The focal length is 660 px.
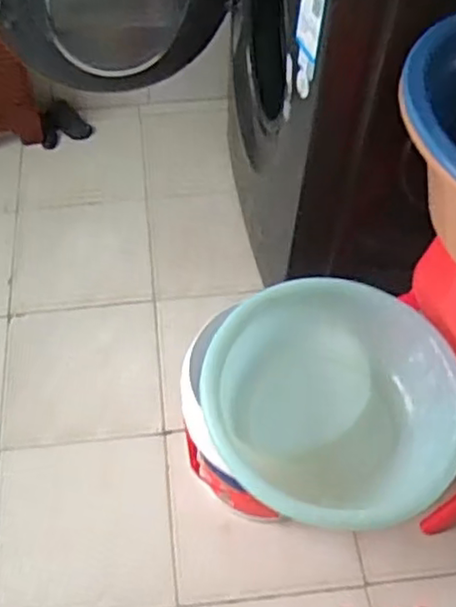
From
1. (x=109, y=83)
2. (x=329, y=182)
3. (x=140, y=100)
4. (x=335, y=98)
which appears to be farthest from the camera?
(x=140, y=100)

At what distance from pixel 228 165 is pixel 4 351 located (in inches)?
27.94

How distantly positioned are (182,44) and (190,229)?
421 millimetres

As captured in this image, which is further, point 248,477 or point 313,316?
point 313,316

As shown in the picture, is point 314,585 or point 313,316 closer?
point 313,316

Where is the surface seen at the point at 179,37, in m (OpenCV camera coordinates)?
(-0.098, -0.534, 1.338)

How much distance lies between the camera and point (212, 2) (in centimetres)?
131.6

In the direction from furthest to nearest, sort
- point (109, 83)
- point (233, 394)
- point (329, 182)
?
point (109, 83) → point (329, 182) → point (233, 394)

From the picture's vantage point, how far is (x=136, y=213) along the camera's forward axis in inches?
61.84

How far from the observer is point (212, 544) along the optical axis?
3.621 ft

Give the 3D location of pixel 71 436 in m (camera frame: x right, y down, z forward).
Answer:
(-0.292, 0.248, 1.218)

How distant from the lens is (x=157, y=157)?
1.665 m

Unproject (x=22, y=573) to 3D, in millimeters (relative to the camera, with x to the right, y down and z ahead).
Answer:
(-340, 445, 1072)

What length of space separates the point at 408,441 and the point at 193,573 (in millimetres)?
445

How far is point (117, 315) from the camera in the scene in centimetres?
138.4

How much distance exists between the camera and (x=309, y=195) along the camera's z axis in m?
1.118

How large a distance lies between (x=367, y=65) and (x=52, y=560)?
914 millimetres

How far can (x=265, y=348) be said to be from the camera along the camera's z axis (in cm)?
86.8

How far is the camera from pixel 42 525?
112.5 cm

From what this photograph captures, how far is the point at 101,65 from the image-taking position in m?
1.351

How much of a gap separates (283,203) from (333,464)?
2.044 ft

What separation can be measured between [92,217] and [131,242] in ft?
0.402

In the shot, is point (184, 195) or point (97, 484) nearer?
point (97, 484)
